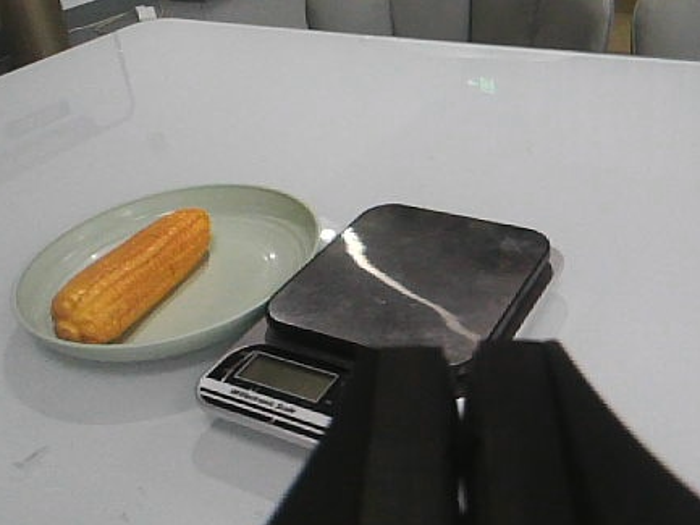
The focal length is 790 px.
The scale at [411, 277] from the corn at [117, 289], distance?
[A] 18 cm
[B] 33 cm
[A] 18 cm
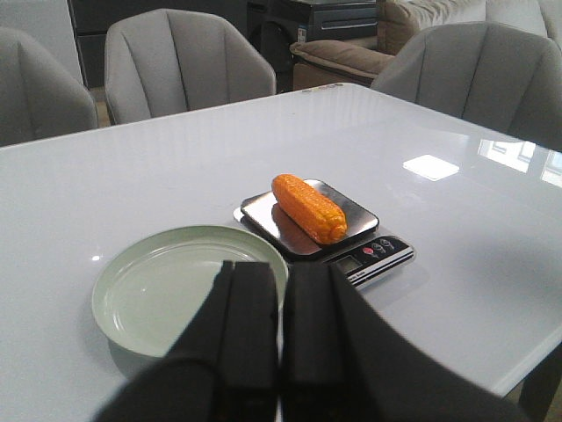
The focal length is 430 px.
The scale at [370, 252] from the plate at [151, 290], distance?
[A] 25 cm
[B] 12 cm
[A] 25 cm
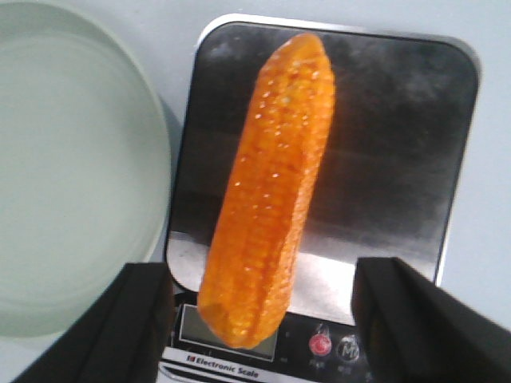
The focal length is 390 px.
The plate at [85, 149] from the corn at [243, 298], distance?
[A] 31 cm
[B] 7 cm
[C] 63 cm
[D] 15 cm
[D] 15 cm
